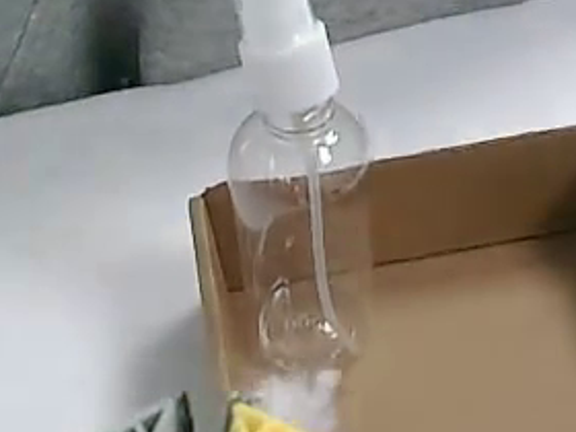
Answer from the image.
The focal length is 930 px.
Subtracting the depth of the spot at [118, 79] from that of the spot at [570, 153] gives -12.3 cm.
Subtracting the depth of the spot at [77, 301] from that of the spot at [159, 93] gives 6.6 cm.
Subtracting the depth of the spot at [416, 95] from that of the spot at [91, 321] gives -5.5 cm.
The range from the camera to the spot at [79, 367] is 32.9 cm.
